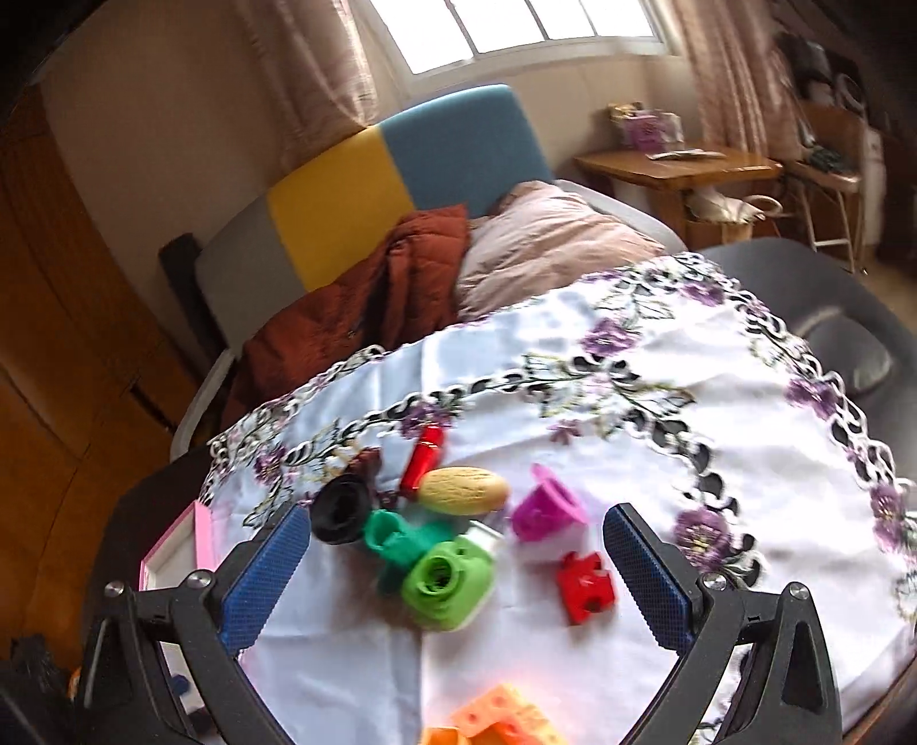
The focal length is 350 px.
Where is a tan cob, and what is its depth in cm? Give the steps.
Position in the image: (464, 490)
Opposite edges: (463, 466), (463, 516)
Size in pixels = 516 - 466 = 50 px
True size ≈ 3.9 cm
Distance from the camera = focal length * true size / size in pixels = 350 * 3.9 / 50 = 27.3 cm
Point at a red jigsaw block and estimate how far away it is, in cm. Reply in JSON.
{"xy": [584, 589], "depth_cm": 18.2}
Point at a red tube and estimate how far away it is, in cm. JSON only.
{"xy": [424, 457], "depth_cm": 30.3}
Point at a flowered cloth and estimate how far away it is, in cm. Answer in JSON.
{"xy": [658, 457], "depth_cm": 23.6}
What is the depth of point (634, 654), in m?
0.149
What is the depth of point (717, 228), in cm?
65.3
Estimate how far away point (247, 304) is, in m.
0.923
